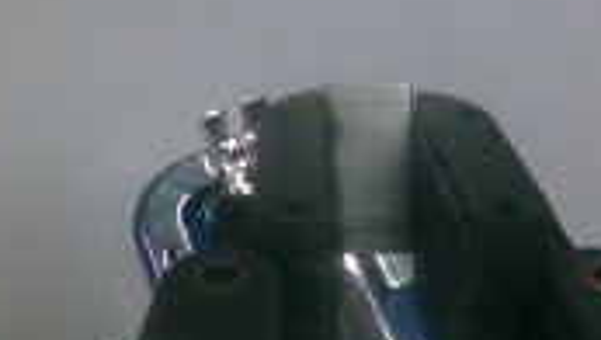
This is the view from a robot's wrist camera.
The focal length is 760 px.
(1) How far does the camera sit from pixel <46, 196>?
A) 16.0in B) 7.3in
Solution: B
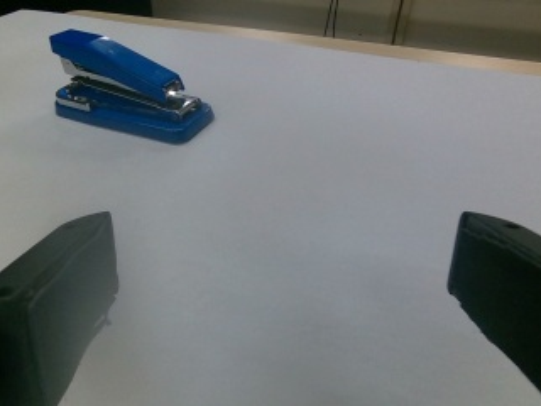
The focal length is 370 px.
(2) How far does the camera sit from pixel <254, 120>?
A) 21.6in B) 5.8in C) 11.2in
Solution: C
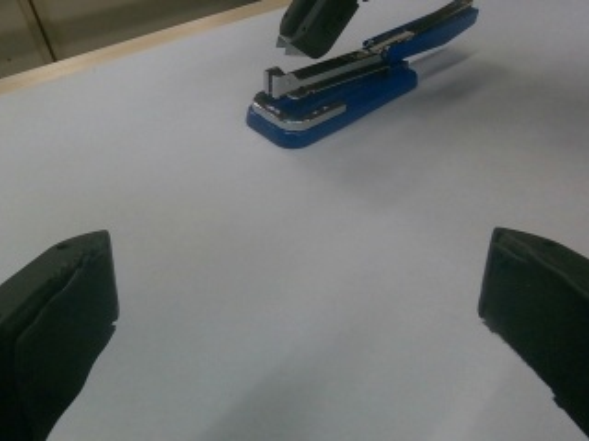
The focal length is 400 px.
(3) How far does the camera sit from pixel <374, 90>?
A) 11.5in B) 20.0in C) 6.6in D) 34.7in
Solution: A
